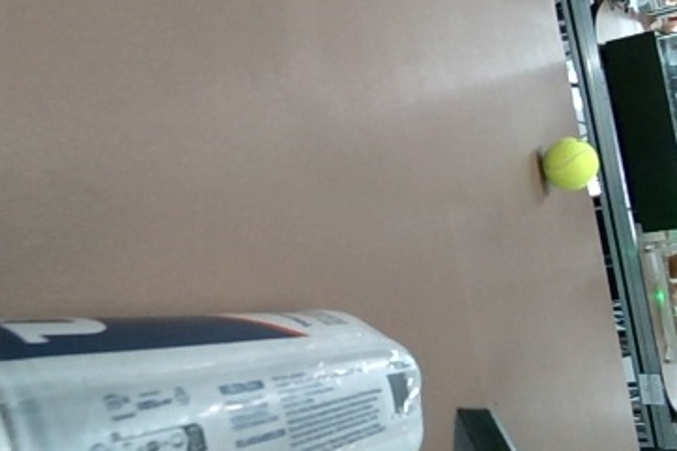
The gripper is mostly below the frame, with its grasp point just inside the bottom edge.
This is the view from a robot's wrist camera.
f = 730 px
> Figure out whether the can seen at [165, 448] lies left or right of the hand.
Left.
